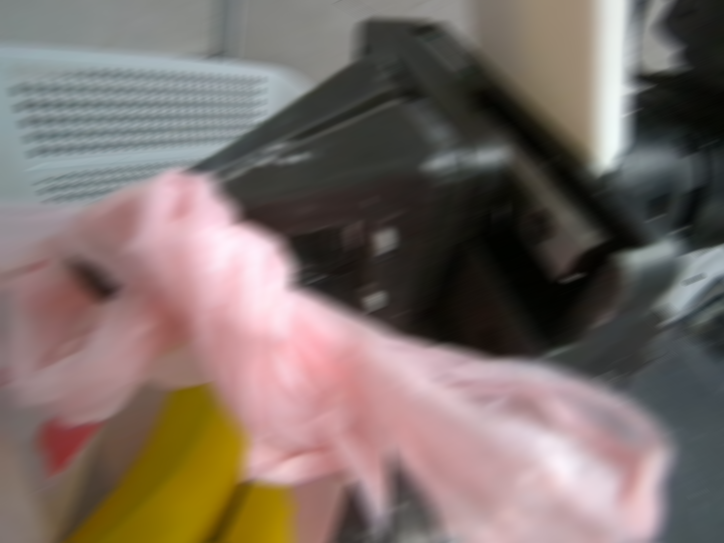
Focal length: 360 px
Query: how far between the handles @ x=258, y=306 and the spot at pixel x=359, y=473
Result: Approx. 3.4 centimeters.
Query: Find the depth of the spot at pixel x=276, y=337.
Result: Approx. 6.2 centimeters.
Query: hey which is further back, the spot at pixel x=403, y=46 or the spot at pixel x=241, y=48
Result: The spot at pixel x=241, y=48.
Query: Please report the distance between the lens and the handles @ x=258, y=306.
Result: Approx. 5.9 centimeters.
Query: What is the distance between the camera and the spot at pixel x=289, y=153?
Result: Approx. 6.9 centimeters.
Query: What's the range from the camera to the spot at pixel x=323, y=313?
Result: Approx. 6.5 centimeters.
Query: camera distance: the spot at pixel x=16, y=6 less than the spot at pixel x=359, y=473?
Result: Nope.
